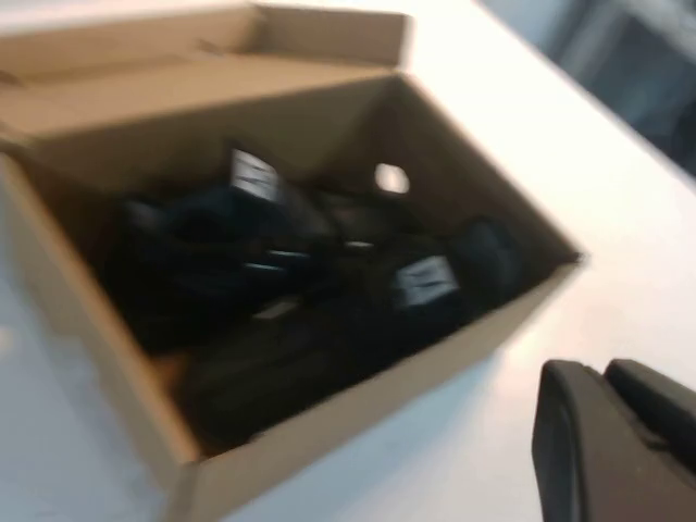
As the crow flies, the box at (359, 413) to the surface at (244, 162) is 6.9 in.
The segment joining the surface at (252, 414) and the surface at (484, 463) has a length of 7.2 in.
From the lens, the box at (359, 413) is about 15.9 in away.
Looking through the camera, the surface at (252, 414) is about 16.5 in away.
By my estimate, the surface at (299, 173) is 21.4 in from the camera.
In camera coordinates, the surface at (324, 24) has a depth of 23.1 in.
The distance from the surface at (232, 199) to the surface at (324, 24) is 9.2 in.
A straight line from the surface at (674, 460) to the surface at (299, 173) would be 19.1 in long.
